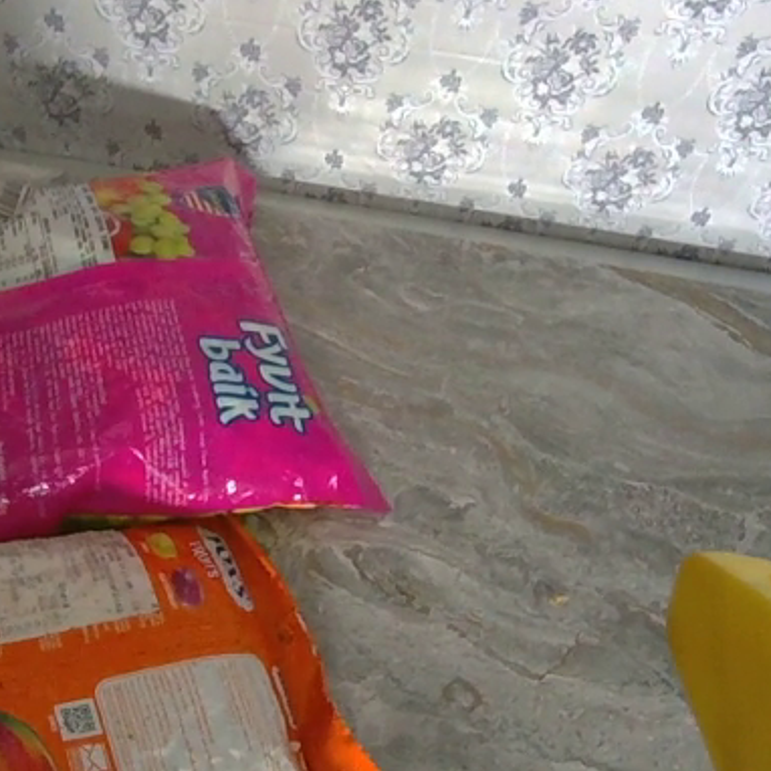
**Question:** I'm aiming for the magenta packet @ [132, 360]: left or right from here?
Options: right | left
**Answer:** left

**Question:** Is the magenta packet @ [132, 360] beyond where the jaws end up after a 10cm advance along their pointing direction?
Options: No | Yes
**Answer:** Yes

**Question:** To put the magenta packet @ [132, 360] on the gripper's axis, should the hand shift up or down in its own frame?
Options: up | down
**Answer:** down

